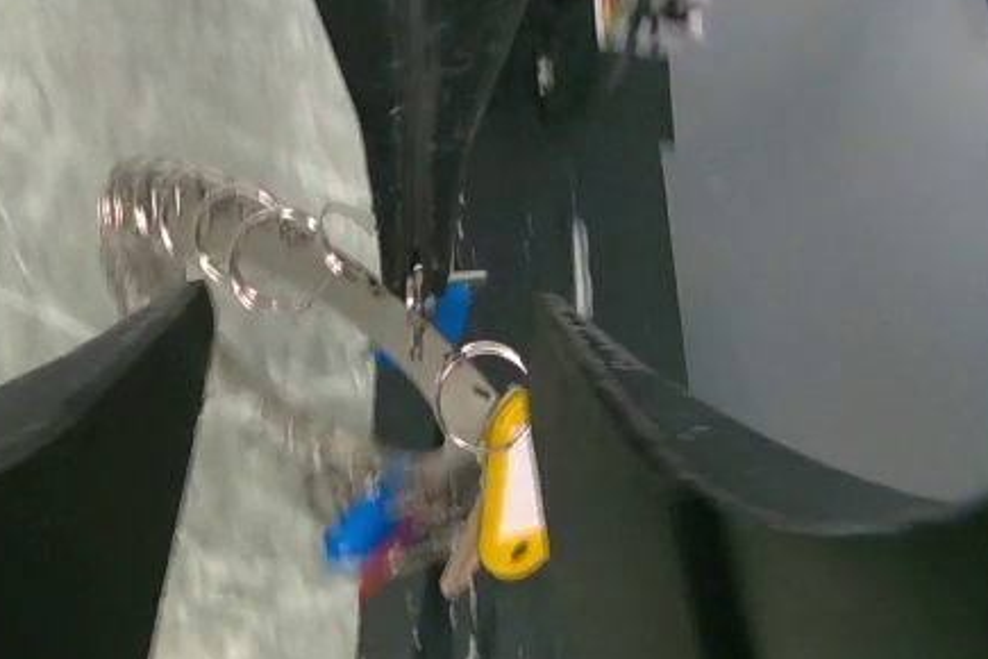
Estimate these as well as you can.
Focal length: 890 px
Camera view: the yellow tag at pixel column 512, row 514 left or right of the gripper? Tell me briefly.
My answer: right.
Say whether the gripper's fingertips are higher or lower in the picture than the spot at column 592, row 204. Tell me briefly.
The gripper's fingertips are lower in the picture.
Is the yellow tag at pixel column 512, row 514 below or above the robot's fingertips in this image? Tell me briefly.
In the image, the yellow tag at pixel column 512, row 514 is below the robot's fingertips.
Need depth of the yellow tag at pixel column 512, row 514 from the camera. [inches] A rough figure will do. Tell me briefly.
Roughly 8 inches from the viewpoint.
